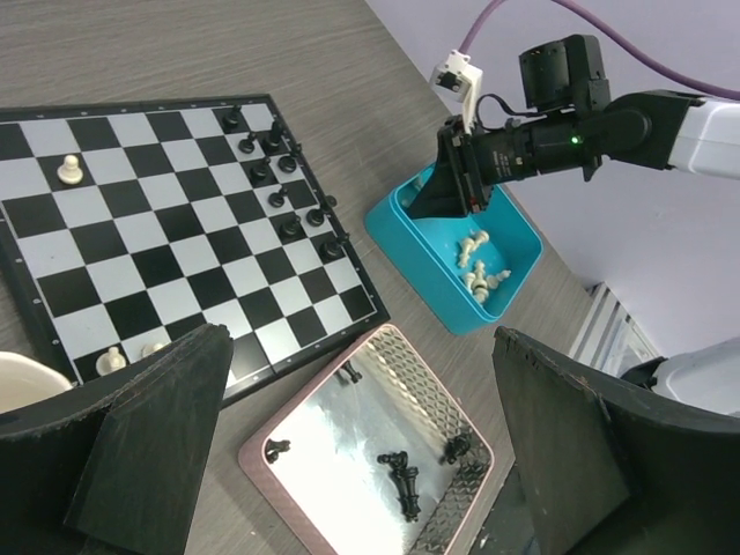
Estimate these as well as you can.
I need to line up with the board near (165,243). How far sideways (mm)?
Roughly 164 mm left for the board near (165,243).
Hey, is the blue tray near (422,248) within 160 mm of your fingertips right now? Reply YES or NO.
NO
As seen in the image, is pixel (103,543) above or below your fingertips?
In the image, pixel (103,543) is below the fingertips.
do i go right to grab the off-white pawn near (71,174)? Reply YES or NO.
NO
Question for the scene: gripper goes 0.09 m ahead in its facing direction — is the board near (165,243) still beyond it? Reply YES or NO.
YES
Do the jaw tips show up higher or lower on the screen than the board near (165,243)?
In the picture, the jaw tips appear lower than the board near (165,243).
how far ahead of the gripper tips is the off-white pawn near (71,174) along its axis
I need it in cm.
Close to 20.2 cm.
